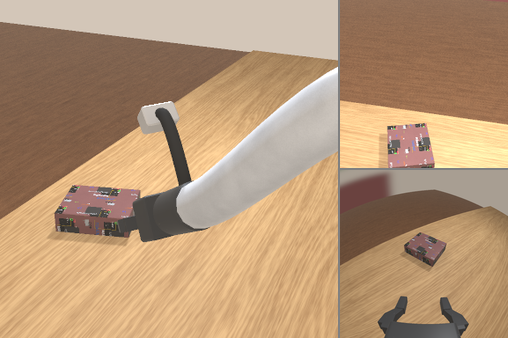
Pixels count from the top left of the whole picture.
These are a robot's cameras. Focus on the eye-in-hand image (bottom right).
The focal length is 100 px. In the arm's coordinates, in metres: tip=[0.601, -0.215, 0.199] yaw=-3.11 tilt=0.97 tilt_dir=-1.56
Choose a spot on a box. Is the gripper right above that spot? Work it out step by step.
Box: pixel (425, 248)
Going straight down, the gripper lands at: (422, 312)
Error right in the picture ≈ 0.005 m
Error up in the picture ≈ 0.204 m
Picture right, in the arm's axes = (cos(yaw), sin(yaw)) = (cos(-3.11), sin(-3.11)) = (-1.000, -0.032)
Picture up, in the arm's axes = (-sin(yaw), cos(yaw)) = (0.032, -1.000)
Move = error right × picture right + error up × picture up = 0.005 × (-1.000, -0.032) + 0.204 × (0.032, -1.000) = (0.002, -0.204) m
Target = tip + move = (0.601, -0.215) + (0.002, -0.204) = (0.603, -0.419) m
Length of the move = √(0.002² + (-0.204)²) = 0.204 m
Lined up (within 0.02 m)? 0.204 ≥ 0.02, so no
